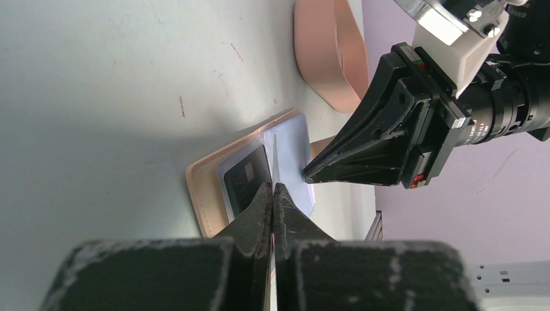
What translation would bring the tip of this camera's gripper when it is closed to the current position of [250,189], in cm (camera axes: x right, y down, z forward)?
(-1.5, 0.2, 2.0)

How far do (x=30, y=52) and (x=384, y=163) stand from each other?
0.221 m

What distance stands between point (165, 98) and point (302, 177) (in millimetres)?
152

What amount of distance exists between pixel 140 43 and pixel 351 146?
0.521 feet

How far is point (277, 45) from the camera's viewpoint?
0.240 m

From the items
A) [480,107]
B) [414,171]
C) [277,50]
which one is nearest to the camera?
[480,107]

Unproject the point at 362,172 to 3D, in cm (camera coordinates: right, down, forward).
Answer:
(7.5, 1.4, 24.3)

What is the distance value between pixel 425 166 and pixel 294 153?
0.103 metres

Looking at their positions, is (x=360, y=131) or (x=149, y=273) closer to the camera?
(x=149, y=273)

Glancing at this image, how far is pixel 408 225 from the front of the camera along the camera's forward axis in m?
0.745

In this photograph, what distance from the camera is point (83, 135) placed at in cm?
9.7

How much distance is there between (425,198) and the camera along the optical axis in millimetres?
719

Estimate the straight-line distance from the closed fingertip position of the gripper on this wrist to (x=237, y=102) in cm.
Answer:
6.8

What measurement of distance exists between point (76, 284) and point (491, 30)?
0.191 meters

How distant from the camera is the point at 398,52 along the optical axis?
7.78 inches

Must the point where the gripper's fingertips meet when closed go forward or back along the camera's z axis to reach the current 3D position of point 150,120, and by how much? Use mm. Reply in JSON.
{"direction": "back", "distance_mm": 27}

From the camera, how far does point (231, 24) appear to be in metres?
0.181

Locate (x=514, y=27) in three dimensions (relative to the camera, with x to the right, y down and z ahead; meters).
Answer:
(0.159, -0.086, 0.185)

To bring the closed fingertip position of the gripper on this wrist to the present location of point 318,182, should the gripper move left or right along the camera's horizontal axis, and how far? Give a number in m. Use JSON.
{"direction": "right", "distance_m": 0.039}

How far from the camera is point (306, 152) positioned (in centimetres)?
26.3

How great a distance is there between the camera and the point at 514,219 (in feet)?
2.093

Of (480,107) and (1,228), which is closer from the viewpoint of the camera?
(1,228)

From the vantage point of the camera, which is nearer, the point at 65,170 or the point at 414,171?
the point at 65,170

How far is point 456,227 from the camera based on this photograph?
695mm

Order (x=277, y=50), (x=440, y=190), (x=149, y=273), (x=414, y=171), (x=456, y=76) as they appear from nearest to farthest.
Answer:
1. (x=149, y=273)
2. (x=456, y=76)
3. (x=414, y=171)
4. (x=277, y=50)
5. (x=440, y=190)

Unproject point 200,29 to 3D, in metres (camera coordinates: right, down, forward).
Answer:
(-0.042, -0.071, 0.154)

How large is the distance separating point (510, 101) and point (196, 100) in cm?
20.9
